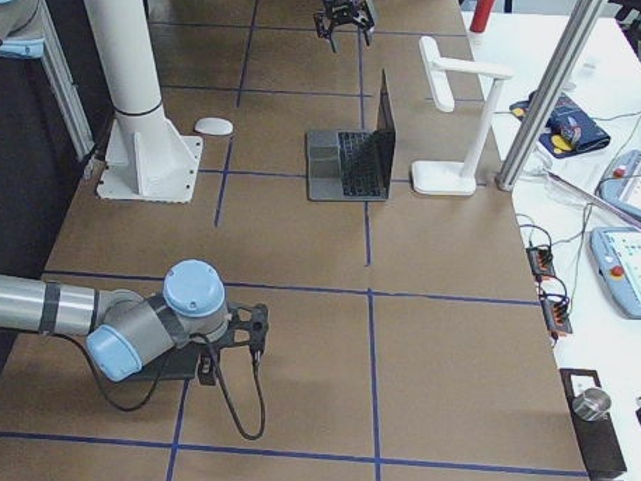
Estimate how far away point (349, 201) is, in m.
1.412
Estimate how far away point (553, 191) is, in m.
1.589
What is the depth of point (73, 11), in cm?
113.2
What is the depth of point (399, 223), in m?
1.371
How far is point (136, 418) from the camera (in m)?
1.058
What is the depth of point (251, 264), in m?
1.289
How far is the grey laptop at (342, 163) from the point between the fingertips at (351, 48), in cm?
30.8
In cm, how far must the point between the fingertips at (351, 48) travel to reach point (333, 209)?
39.9
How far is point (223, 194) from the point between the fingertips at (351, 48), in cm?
49.0
